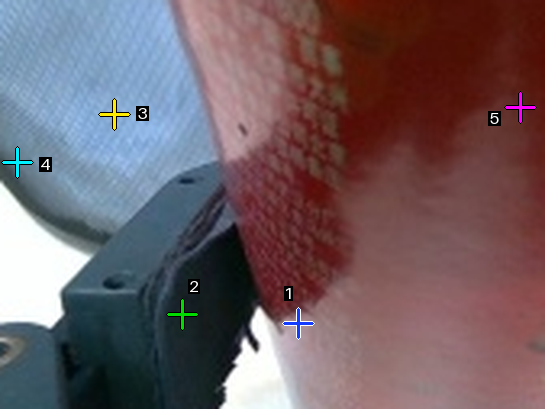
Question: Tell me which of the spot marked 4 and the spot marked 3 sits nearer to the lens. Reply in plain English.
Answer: The spot marked 3.

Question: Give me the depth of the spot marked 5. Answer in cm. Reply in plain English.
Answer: I'd estimate 4.1 cm.

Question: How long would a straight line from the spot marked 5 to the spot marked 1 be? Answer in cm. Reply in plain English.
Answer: It comes to 4.2 cm.

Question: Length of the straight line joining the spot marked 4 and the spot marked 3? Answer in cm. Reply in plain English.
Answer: Close to 6.5 cm.

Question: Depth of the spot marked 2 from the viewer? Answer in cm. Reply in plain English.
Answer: Approximately 7.9 cm.

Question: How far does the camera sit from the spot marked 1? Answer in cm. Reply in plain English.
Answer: Roughly 7.6 cm.

